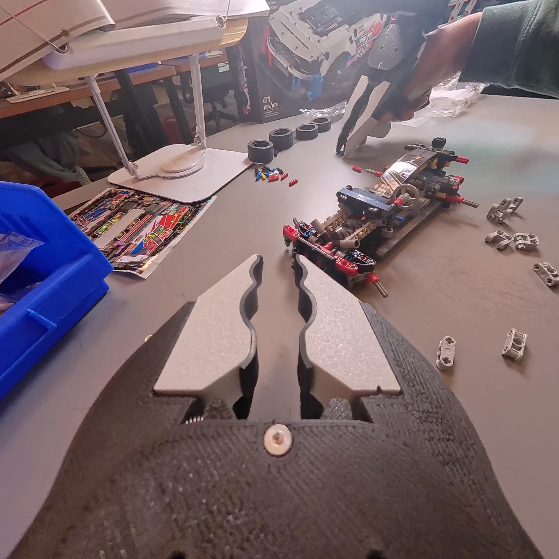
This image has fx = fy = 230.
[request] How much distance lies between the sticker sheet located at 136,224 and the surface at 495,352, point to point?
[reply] 39.1 cm
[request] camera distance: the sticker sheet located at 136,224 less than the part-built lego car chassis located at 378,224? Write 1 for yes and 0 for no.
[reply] 0
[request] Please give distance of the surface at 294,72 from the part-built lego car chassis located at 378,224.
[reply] 47.8 cm
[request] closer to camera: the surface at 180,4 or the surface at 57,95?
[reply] the surface at 180,4
